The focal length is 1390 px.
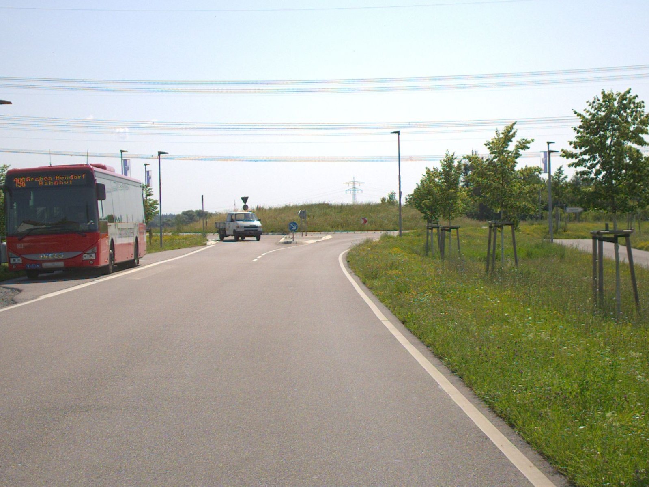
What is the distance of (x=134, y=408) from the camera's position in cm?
1101

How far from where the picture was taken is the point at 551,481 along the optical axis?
26.7 ft

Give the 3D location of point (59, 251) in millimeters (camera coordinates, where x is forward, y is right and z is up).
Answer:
(36748, -7010, -218)

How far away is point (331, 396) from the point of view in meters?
12.0

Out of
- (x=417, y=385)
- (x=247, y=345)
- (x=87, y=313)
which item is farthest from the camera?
(x=87, y=313)

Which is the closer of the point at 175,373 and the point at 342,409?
the point at 342,409

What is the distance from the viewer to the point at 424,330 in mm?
18833

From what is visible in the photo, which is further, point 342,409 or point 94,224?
point 94,224

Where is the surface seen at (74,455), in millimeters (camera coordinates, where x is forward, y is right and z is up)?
(8940, -1609, -1356)

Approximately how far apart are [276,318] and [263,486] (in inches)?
513

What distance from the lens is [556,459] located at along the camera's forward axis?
877cm

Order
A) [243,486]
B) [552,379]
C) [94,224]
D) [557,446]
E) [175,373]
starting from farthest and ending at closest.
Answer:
[94,224], [175,373], [552,379], [557,446], [243,486]

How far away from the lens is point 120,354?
15327mm

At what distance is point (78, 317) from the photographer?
20.8 meters

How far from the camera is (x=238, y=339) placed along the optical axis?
17377 millimetres

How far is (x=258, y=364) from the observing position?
47.4 feet

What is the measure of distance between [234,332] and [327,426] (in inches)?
336

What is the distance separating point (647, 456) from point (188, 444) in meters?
3.14

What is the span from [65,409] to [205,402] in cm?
118

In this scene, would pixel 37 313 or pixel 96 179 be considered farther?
pixel 96 179

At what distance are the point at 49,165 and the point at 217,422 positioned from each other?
27.8m

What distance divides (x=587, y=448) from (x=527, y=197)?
29386 millimetres

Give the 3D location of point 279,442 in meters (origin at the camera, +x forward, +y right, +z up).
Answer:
(9.42, -0.31, -1.34)
